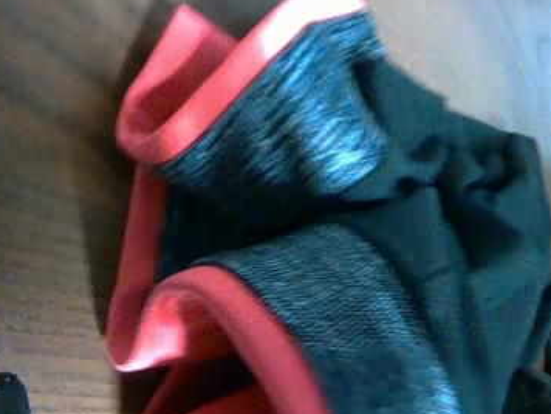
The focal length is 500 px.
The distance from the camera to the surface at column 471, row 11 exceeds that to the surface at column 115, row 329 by 0.216 m.
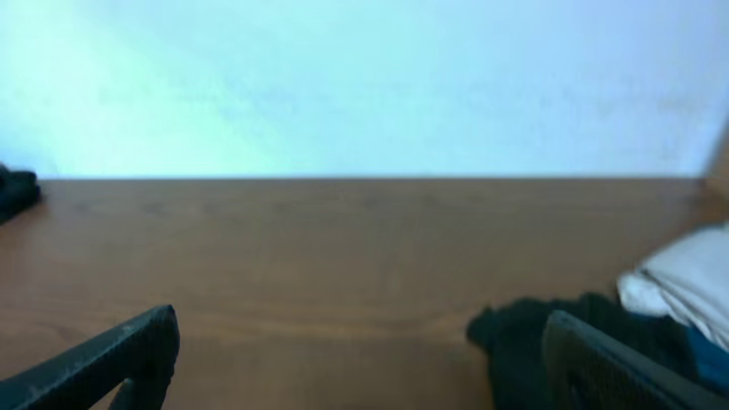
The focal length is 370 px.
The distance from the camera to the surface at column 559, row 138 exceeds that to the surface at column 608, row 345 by 0.527 m.
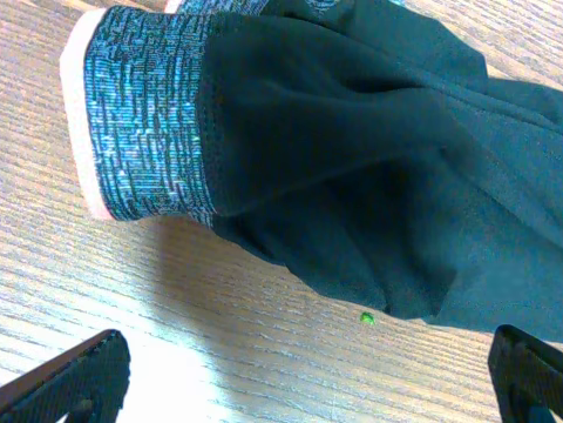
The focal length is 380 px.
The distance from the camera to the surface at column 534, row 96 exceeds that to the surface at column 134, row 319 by 0.043 m.
